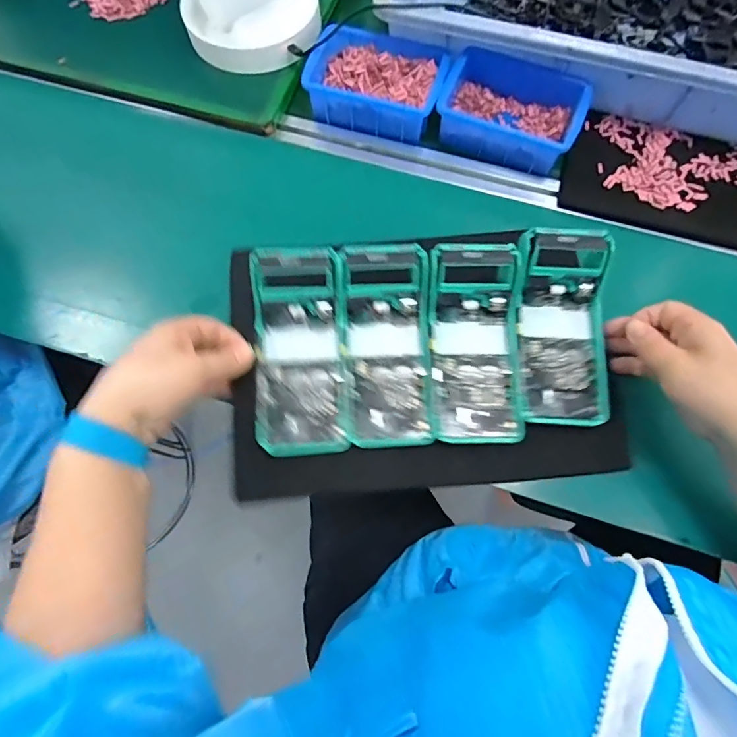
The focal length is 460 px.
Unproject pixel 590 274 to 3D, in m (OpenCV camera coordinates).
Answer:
(0.197, -0.083, 0.409)

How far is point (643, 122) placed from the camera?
1.698 ft

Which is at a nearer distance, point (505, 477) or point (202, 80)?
point (505, 477)

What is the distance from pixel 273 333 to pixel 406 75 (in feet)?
1.089

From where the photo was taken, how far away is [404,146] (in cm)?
52.6

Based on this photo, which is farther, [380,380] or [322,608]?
[322,608]

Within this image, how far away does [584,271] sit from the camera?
1.345ft

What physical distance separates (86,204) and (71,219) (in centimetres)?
2.3

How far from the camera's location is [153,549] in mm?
1004

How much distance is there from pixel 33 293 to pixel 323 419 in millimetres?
342

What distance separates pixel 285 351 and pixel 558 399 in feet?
0.813

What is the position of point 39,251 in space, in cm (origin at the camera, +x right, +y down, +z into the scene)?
(-35.2, -12.5, 49.5)

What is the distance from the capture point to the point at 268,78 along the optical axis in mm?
532

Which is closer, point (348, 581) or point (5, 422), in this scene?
point (5, 422)

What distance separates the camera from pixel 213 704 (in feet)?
0.955

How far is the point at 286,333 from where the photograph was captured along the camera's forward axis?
1.394 feet

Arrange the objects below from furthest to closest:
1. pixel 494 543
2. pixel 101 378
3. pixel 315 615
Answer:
1. pixel 315 615
2. pixel 494 543
3. pixel 101 378

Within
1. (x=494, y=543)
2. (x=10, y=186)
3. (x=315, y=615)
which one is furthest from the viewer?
(x=315, y=615)

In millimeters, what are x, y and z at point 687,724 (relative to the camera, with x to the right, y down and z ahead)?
(114, 127, 165)

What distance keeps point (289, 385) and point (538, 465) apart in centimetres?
22.8

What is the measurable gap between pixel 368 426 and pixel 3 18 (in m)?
0.658

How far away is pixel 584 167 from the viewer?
0.499 meters

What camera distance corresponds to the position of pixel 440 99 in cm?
47.6
